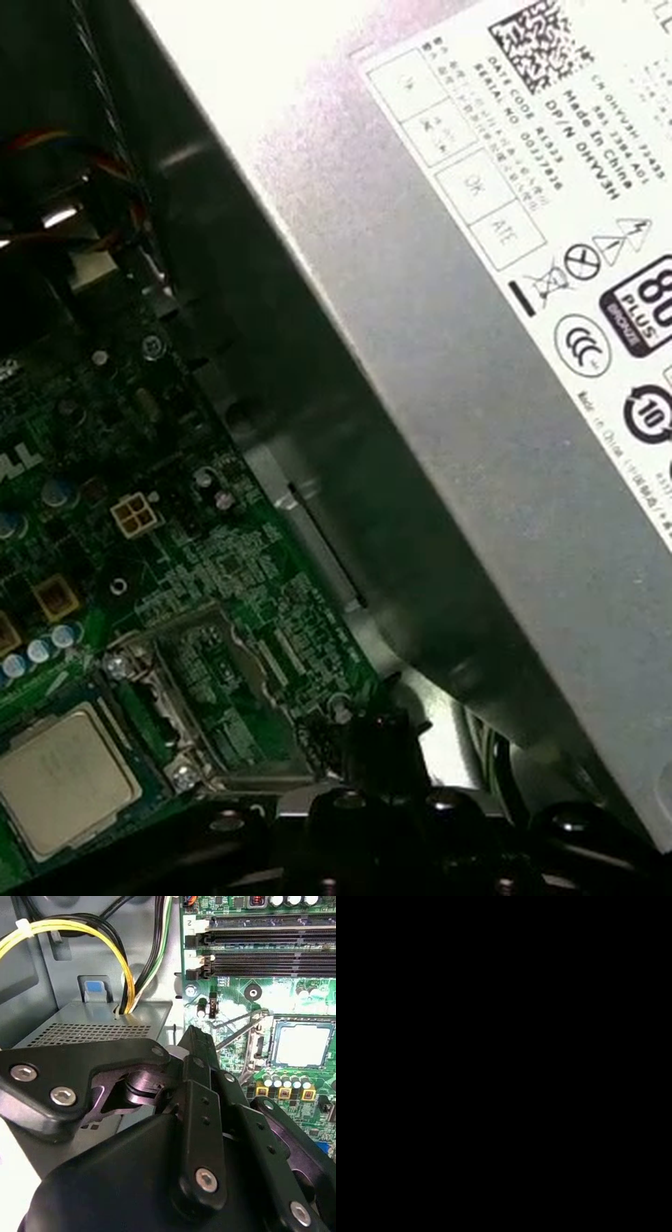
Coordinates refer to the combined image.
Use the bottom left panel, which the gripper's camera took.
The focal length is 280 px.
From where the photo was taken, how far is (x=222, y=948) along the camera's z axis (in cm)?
17.5

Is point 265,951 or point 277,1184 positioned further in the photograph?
point 265,951

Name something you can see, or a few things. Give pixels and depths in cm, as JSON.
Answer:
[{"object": "socket", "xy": [299, 1043], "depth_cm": 19.7}]

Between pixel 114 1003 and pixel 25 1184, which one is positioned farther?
pixel 114 1003

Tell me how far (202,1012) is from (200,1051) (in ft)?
0.207

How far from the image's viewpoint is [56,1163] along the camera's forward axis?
0.065 metres

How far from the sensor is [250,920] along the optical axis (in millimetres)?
151

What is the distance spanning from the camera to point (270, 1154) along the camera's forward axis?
3.20 inches

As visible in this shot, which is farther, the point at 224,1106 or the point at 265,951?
the point at 265,951

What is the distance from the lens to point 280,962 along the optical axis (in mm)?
170

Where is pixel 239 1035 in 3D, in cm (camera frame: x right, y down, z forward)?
(5.4, -2.1, 20.8)

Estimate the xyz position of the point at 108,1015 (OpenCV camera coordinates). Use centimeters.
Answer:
(-4.3, -3.5, 20.2)

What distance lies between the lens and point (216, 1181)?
64mm

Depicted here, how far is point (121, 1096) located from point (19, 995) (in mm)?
133

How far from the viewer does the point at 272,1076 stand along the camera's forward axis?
22.2 centimetres

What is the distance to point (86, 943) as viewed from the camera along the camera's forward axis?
0.661 feet

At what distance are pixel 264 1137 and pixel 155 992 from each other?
15.1 cm
